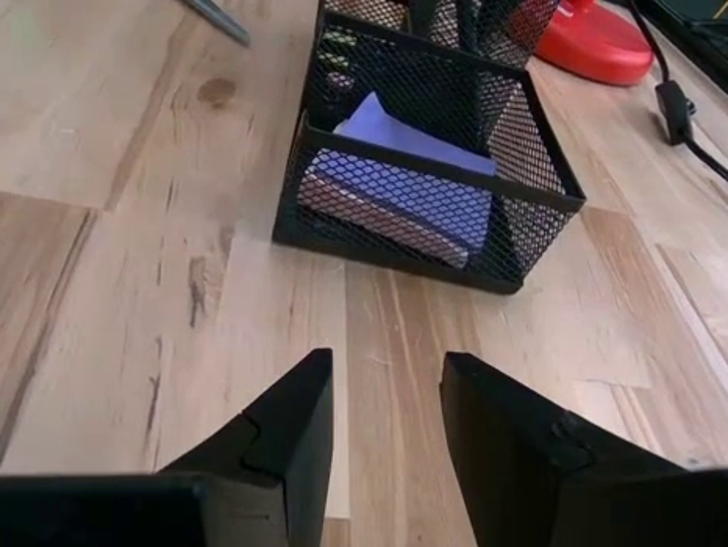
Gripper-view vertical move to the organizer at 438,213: up
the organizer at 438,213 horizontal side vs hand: right
